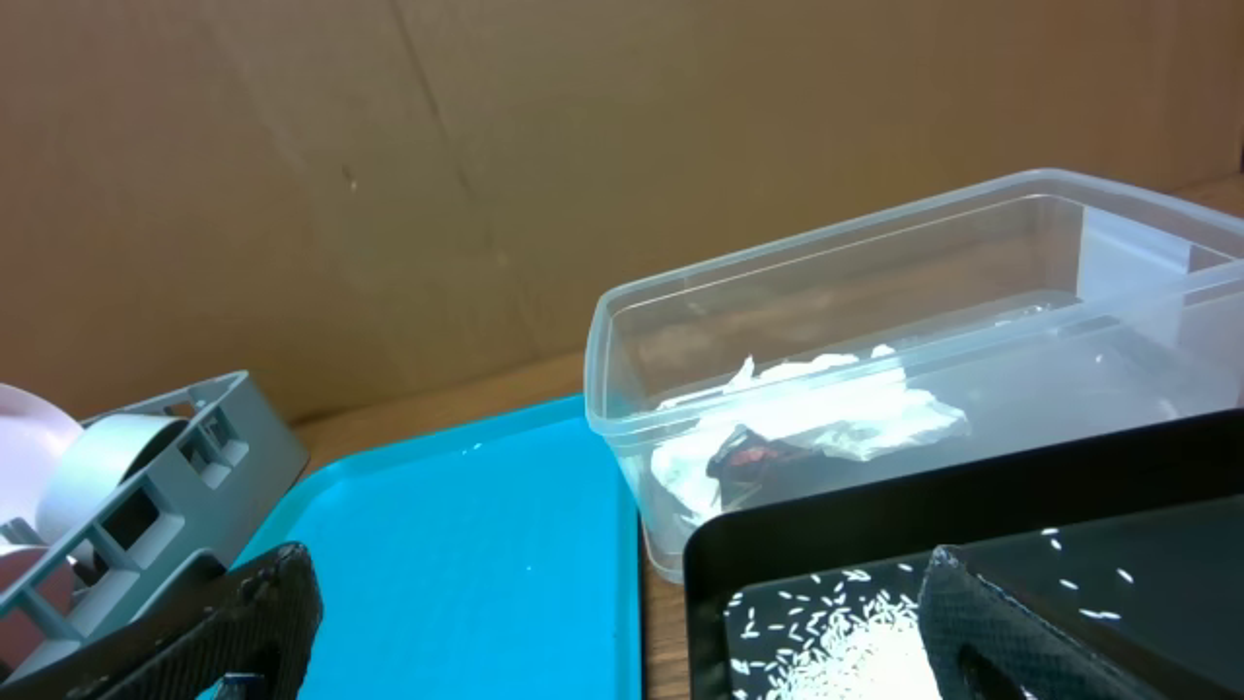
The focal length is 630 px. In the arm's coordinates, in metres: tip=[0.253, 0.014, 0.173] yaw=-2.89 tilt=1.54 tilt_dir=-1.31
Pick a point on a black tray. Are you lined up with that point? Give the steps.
Black tray: at (1169, 465)
Where the gripper would land, going straight down: below the image
Error right in the image ≈ 0.203 m
Error up in the image ≈ 0.155 m
Image right, in the arm's axes = (cos(yaw), sin(yaw)) = (cos(-2.89), sin(-2.89)) = (-0.969, -0.249)
Image up, in the arm's axes = (-sin(yaw), cos(yaw)) = (0.249, -0.969)
Move = error right * image right + error up * image up = 0.203 * (-0.969, -0.249) + 0.155 * (0.249, -0.969) = (-0.158, -0.201) m
New position = tip + move = (0.253, 0.014) + (-0.158, -0.201) = (0.095, -0.187) m
Distance to move = sqrt((-0.158)^2 + (-0.201)^2) = 0.256 m
Lined up (within 0.02 m)? 0.256 >= 0.02, so no
